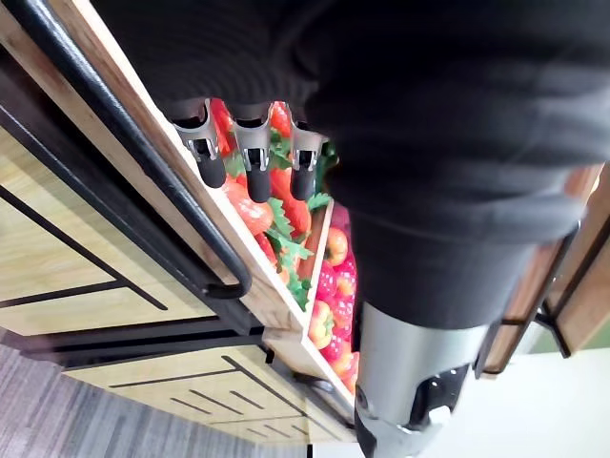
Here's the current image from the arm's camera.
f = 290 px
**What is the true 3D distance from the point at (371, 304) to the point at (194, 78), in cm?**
7.8cm

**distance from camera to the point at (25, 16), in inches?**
5.1in

